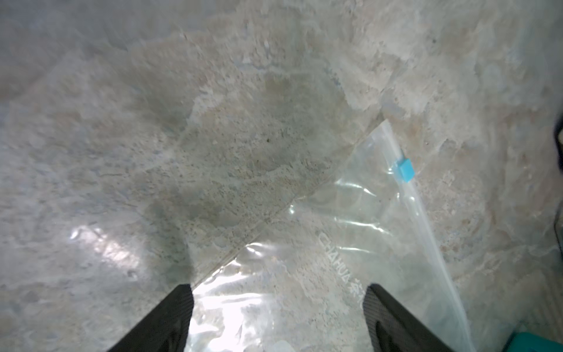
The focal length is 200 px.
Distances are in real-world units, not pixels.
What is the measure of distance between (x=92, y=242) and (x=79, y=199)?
0.063 feet

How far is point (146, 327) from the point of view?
68mm

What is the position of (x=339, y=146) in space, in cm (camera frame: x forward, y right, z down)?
(12.5, 3.9, -2.0)

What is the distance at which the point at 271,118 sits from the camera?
0.11m

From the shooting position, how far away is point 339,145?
4.93 inches

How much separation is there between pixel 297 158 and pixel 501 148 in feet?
0.67

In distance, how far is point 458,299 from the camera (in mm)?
191

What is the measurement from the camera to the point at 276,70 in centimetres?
10.7

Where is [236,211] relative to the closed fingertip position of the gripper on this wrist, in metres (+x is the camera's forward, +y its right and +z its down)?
(0.014, -0.023, -0.034)

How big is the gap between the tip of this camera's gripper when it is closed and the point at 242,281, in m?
0.03

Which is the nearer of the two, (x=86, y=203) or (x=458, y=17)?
(x=86, y=203)

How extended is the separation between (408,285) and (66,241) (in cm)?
22.5

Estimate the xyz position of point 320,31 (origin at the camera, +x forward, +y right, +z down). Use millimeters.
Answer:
(112, 24, -79)

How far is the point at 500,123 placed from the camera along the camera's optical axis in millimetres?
176

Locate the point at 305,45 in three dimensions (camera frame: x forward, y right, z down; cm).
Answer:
(11.0, 1.6, -7.0)

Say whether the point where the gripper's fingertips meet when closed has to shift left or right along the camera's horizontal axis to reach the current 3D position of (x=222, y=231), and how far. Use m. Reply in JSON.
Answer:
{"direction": "left", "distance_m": 0.031}

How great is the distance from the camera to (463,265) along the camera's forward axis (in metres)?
0.19

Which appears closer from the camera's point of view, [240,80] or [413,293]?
[240,80]

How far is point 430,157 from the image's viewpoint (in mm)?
153

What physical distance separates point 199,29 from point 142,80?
1.36 inches

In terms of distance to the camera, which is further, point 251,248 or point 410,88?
point 410,88

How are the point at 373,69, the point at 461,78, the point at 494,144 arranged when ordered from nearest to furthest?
the point at 373,69 < the point at 461,78 < the point at 494,144

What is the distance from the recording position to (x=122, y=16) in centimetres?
8.3

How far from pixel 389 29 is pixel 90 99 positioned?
0.17 metres

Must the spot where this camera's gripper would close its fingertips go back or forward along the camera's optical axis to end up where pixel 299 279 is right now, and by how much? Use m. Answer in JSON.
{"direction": "forward", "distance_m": 0.034}

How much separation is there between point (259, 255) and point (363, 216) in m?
0.08

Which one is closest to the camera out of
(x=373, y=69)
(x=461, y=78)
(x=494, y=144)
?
(x=373, y=69)
